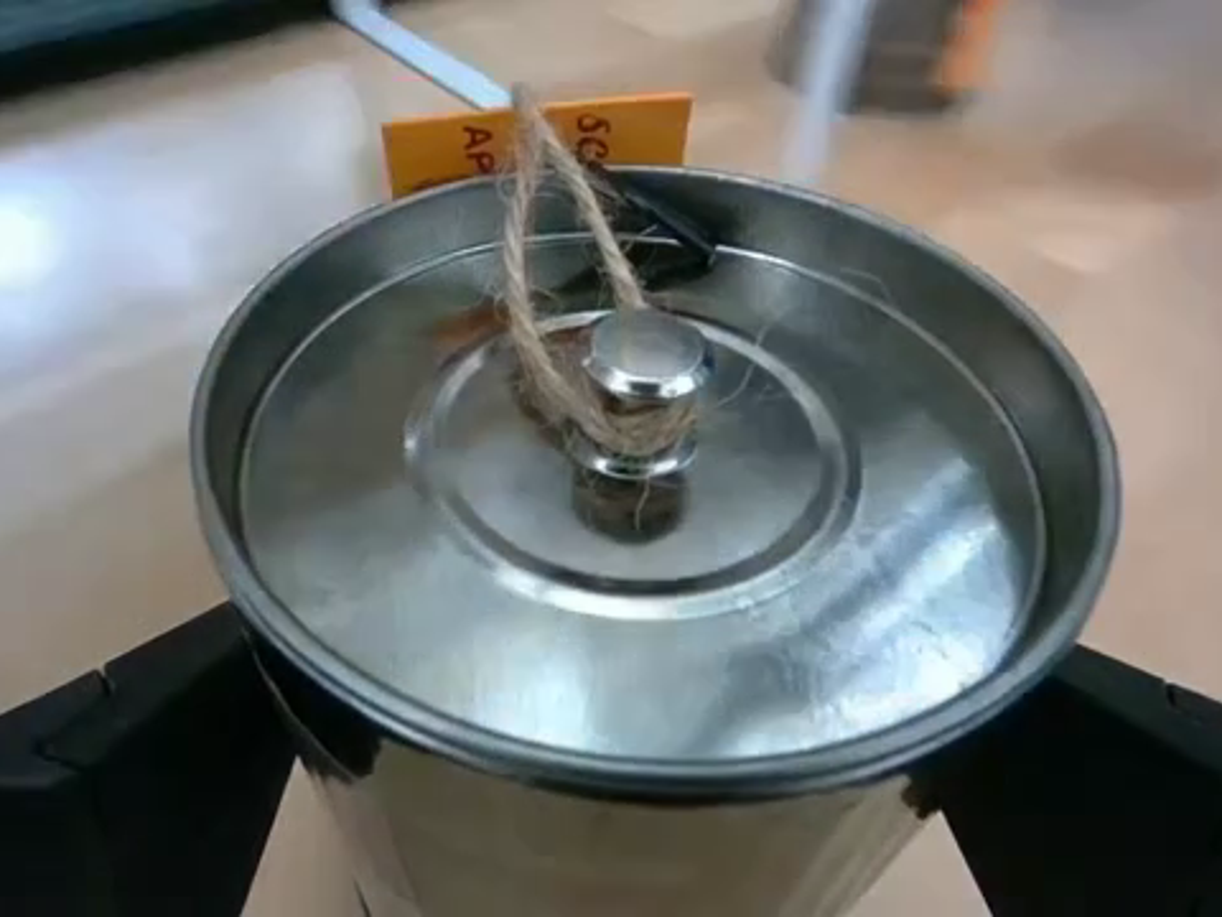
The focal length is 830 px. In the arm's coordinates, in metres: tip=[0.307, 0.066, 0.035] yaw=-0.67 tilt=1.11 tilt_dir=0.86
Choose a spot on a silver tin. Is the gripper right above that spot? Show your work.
Silver tin: at (647, 520)
Going straight down, the gripper lands at: (598, 611)
Offset right in the picture ~ 0.002 m
Offset up in the picture ~ -0.005 m (measured parallel to the ground, though from here the point appears above the landing spot)
Picture right, in the arm's axes = (cos(yaw), sin(yaw)) = (cos(-0.67), sin(-0.67)) = (0.784, -0.621)
Picture up, in the arm's axes = (-sin(yaw), cos(yaw)) = (0.621, 0.784)
Move = offset right * picture right + offset up * picture up = 0.002 * (0.784, -0.621) + (-0.005) * (0.621, 0.784) = (-0.002, -0.005) m
Goal = tip + move = (0.307, 0.066) + (-0.002, -0.005) = (0.305, 0.061) m
Length of the move = sqrt((-0.002)**2 + (-0.005)**2) = 0.005 m
Lined up (within 0.02 m)? 0.005 < 0.02, so yes
